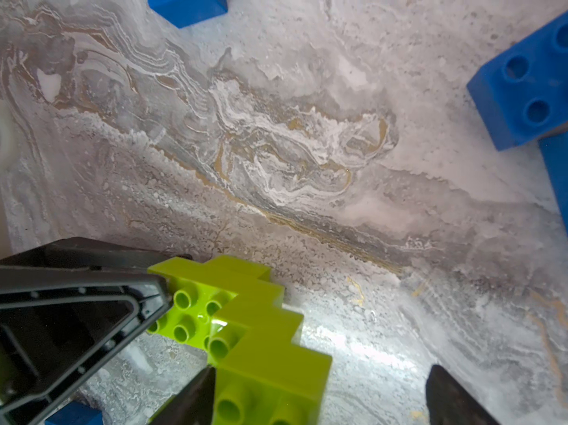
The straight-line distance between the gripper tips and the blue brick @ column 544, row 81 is 0.13m.
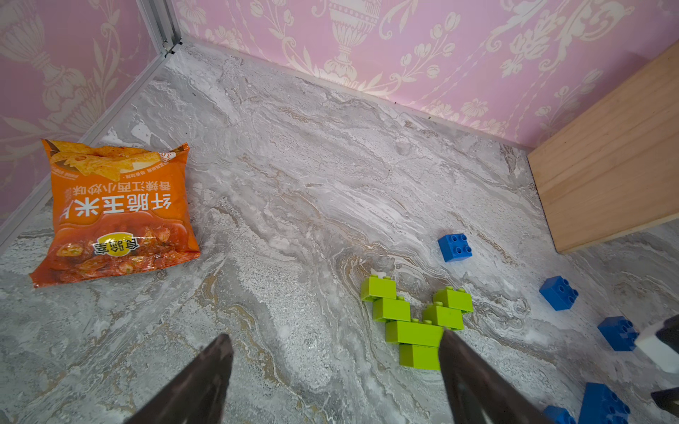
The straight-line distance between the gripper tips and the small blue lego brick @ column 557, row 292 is 0.39m.
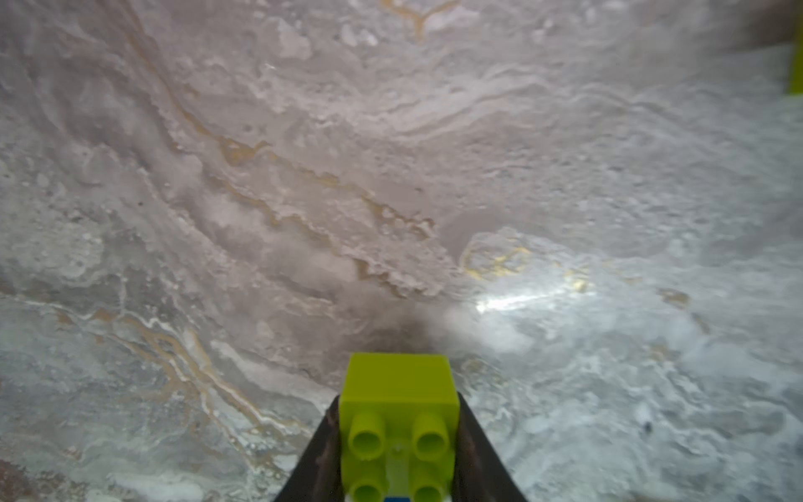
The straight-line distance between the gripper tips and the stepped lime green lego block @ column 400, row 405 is 0.02m.
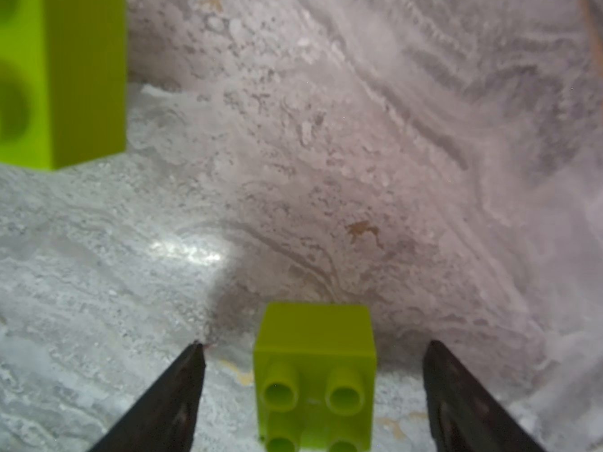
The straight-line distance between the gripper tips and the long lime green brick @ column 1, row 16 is 0.10m.
